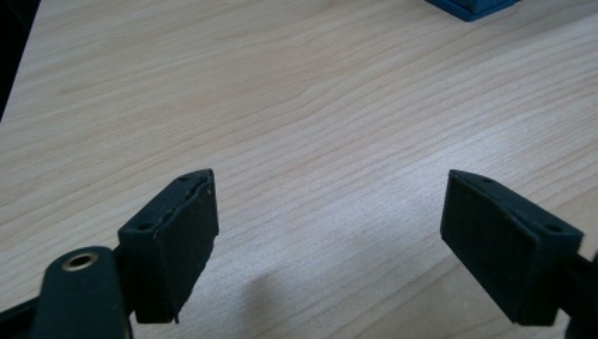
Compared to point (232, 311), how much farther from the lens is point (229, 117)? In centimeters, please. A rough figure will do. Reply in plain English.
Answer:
Roughly 7 centimetres farther from the camera.
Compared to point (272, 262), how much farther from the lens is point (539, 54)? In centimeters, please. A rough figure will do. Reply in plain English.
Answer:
Roughly 6 centimetres farther from the camera.
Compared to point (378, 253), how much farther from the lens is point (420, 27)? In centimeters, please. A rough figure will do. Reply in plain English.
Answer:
Roughly 9 centimetres farther from the camera.
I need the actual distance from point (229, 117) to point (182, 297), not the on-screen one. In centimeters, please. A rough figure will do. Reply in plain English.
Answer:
I'd say 12 centimetres.
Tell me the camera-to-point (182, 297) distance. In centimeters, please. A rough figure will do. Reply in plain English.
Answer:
About 7 centimetres.
